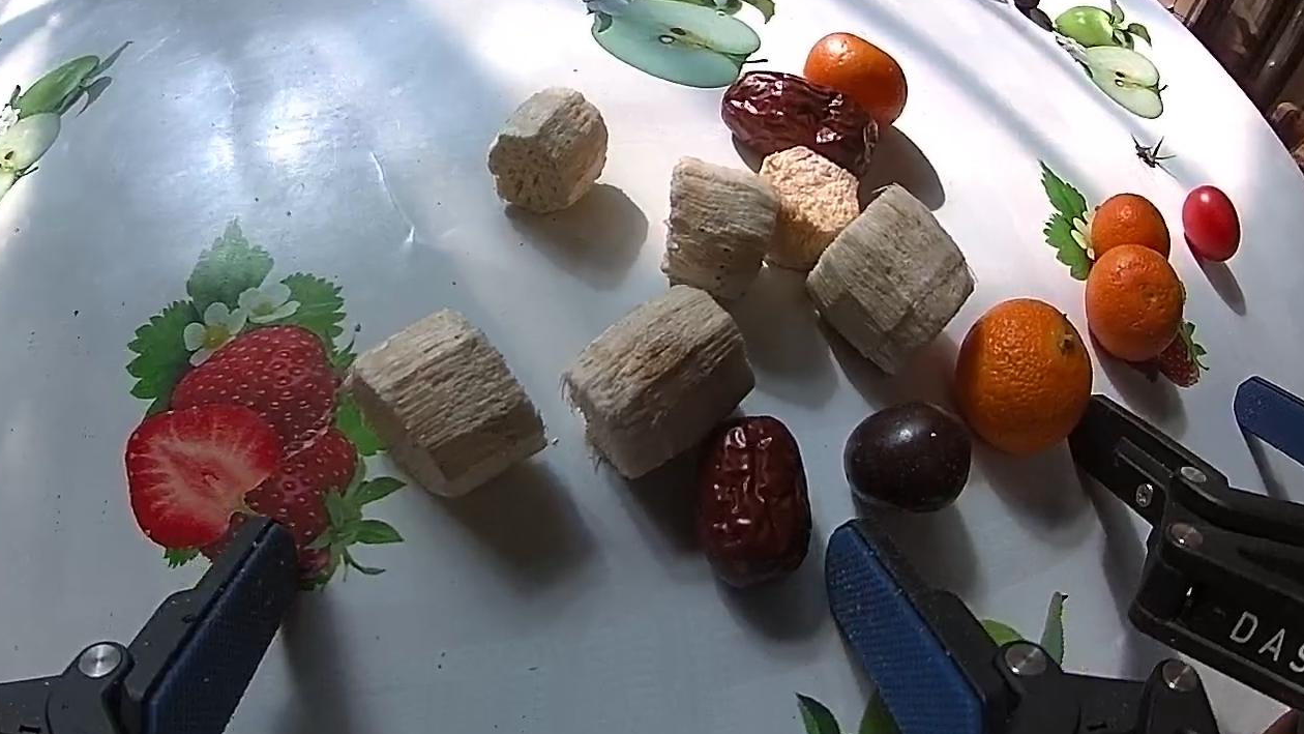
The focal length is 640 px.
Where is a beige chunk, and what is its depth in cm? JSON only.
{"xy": [436, 388], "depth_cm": 10.0}
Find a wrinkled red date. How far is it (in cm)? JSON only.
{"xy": [751, 481], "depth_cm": 10.3}
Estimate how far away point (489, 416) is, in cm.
10.1
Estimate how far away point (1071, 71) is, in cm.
22.0
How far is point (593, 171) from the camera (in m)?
0.149
